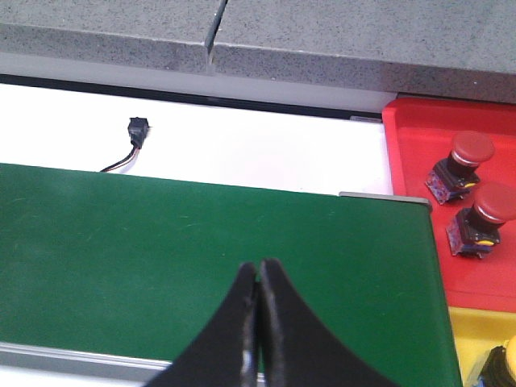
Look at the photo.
After a quarter turn to the right, which edge would the red plastic tray located at <422, 126> be closer to, the top or bottom? Bottom.
In a right-to-left scan of the image, is the red plastic tray located at <422, 126> met after or before the midpoint? Before.
